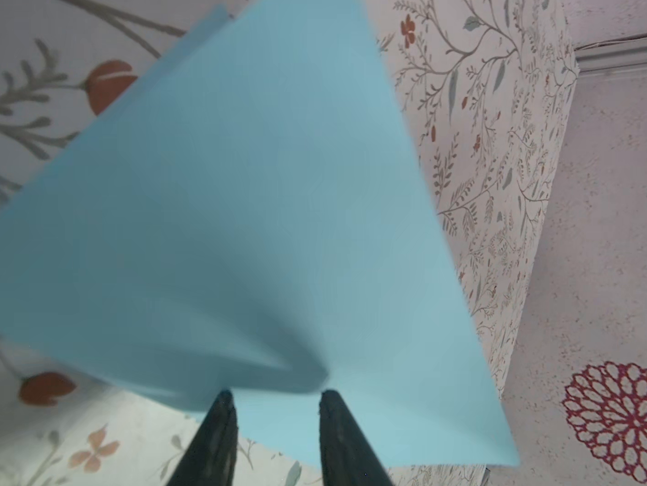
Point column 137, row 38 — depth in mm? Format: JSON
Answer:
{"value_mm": 73}
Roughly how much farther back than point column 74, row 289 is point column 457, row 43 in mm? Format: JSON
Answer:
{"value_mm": 138}
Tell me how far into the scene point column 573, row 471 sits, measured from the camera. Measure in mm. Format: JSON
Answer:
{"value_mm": 615}
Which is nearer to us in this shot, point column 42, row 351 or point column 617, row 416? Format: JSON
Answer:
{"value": "point column 42, row 351"}
